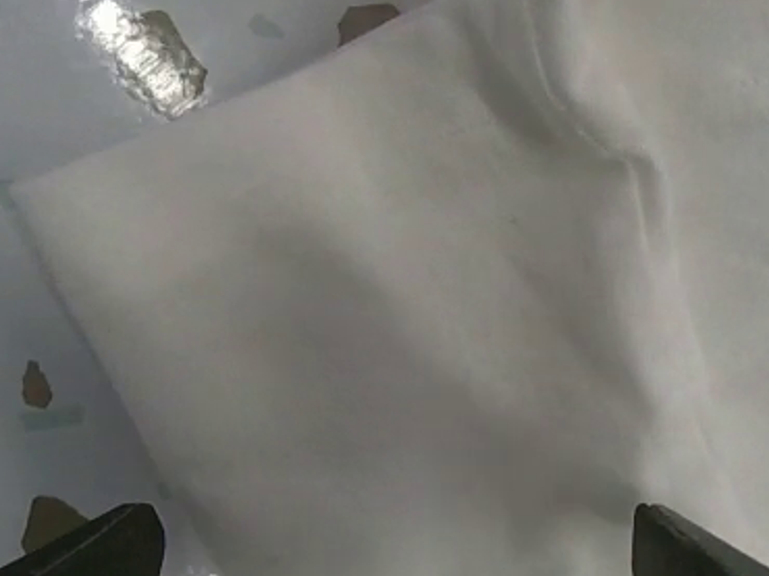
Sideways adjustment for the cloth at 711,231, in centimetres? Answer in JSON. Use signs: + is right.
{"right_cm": 5.3}
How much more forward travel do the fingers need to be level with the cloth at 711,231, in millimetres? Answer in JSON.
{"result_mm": 25}
